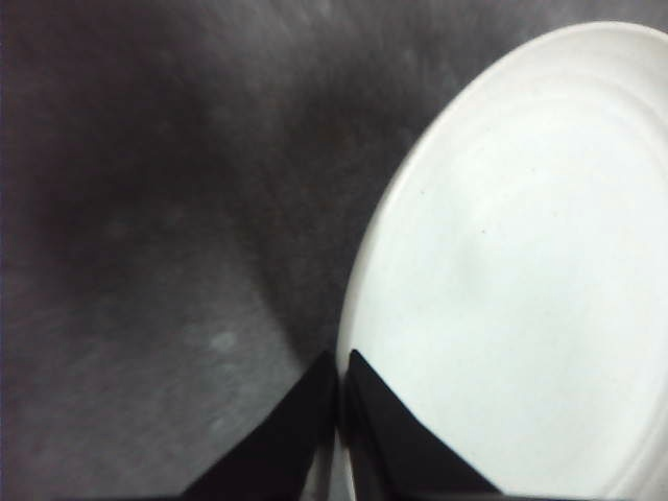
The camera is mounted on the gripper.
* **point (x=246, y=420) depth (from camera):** 18.4 cm
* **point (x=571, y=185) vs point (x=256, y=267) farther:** point (x=256, y=267)
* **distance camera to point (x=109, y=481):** 16.7 cm
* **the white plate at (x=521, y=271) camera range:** 14.9 cm
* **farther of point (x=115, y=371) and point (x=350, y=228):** point (x=350, y=228)
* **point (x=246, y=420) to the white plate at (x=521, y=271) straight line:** 11.6 cm
